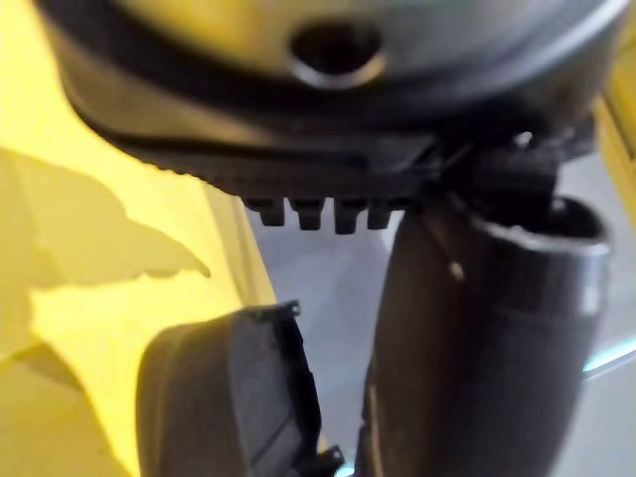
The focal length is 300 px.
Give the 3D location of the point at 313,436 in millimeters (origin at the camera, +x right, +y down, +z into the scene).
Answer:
(-7, 68, 113)

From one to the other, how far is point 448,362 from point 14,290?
135 millimetres

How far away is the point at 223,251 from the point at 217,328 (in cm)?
22.3

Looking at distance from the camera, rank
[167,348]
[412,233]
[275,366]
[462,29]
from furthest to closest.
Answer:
[167,348], [275,366], [412,233], [462,29]

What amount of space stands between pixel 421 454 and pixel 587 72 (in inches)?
2.85

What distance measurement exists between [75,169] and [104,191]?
1.9cm

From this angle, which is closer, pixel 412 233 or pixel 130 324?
pixel 412 233

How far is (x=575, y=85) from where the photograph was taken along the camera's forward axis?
4.4 cm

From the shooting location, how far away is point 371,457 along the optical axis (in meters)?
0.082

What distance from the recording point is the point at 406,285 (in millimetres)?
62

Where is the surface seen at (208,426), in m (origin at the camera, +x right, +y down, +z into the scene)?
(-0.043, 0.060, 0.105)

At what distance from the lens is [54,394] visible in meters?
0.099

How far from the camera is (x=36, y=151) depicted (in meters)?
0.126

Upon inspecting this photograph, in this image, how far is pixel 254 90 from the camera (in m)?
0.042

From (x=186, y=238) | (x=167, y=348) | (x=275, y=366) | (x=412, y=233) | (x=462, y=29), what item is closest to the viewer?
(x=462, y=29)

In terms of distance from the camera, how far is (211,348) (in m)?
0.114

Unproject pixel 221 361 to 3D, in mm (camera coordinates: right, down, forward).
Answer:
(-40, 38, 108)

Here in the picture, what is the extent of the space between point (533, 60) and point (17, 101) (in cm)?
18.5

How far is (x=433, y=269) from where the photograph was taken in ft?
0.180

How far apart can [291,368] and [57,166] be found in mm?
141

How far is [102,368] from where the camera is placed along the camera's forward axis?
4.84 inches

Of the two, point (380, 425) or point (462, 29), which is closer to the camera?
point (462, 29)

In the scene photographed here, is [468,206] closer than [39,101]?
Yes
